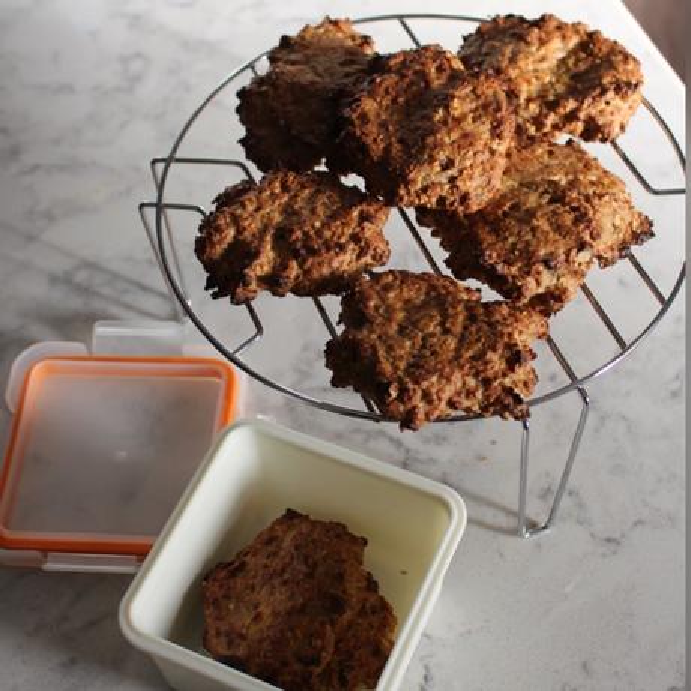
What is the depth value of the cookie on cooling rack at (543, 226)?
[A] 53.5 inches
[B] 28.5 inches
Answer: [B] 28.5 inches
What distance separates the wire cooling rack at (428, 262) from the camera?
[A] 14.7 inches
[B] 30.3 inches
Answer: [B] 30.3 inches
I need to know if the cooling rack leg at (562, 479) is closer than 10 inches to the camera.
[A] No
[B] Yes
Answer: [A] No
Please estimate how far the wire cooling rack at (428, 262) lies from the cookie on cooling rack at (543, 226).
[A] 5.6 inches
[B] 2.7 inches
Answer: [B] 2.7 inches
Give the depth of point (116, 140) relative to the camera.
[A] 58.7 inches
[B] 23.0 inches
[C] 93.7 inches
[D] 36.7 inches
Answer: [D] 36.7 inches
Depth reading at point (606, 496)?
[A] 31.4 inches
[B] 18.6 inches
Answer: [A] 31.4 inches
Check whether the distance from the camera to point (553, 245) is below 22 inches.
[A] No
[B] Yes
Answer: [A] No
